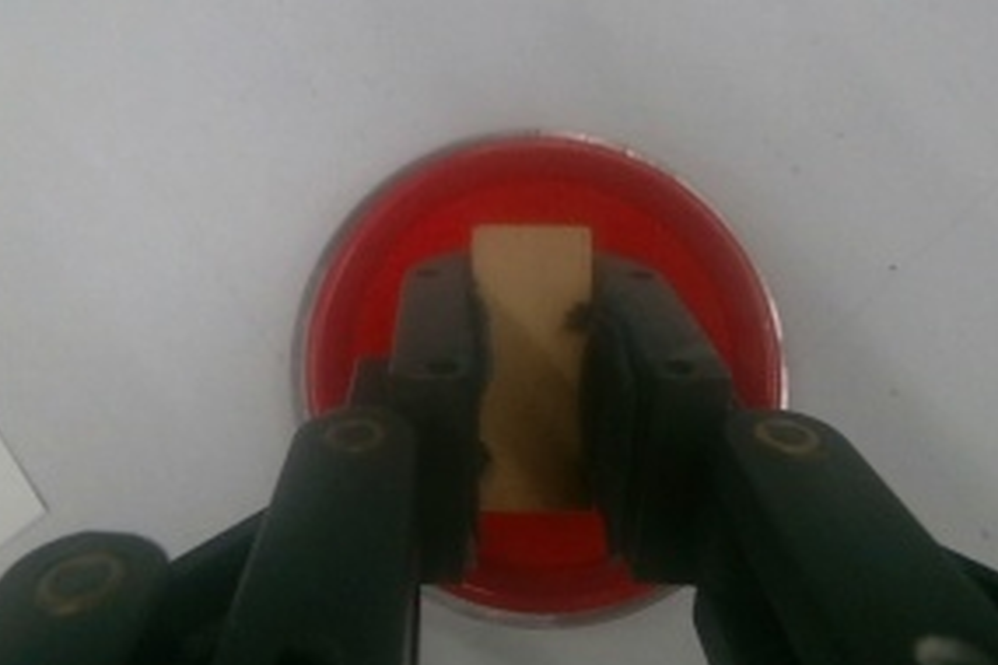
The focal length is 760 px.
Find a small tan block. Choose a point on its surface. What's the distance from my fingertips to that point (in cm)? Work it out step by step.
Where the fingertips would meet: at (524, 341), depth: about 11.2 cm
Small tan block: at (530, 355), depth: about 9.7 cm
Ahead = object depth - fingertip depth = 9.7 - 11.2 = -1.5 cm
Right of the fingertips: about 0.0 cm
Down from the fingertips: about 0.1 cm
Distance = sqrt(ahead^2 + right^2 + down^2) = sqrt((-1.5)^2 + 0.0^2 + 0.1^2) = 1.5 cm
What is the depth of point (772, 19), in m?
0.149
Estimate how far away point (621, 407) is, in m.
0.082
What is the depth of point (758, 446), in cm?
7.1
